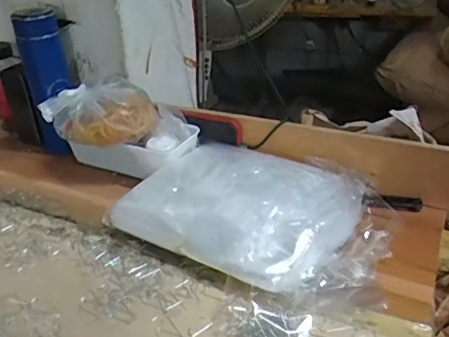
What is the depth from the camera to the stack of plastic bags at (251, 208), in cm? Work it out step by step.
Edges: (144, 179), (331, 257)
Actual size parallel to the image plane: about 25.5 cm
Size in the image = sqrt((331 - 144)^2 + (257 - 179)^2) = 203 px
Focal length: about 480 px
Depth = focal length * actual size / size in the image = 480 * 25.5 / 203 = 60.3 cm
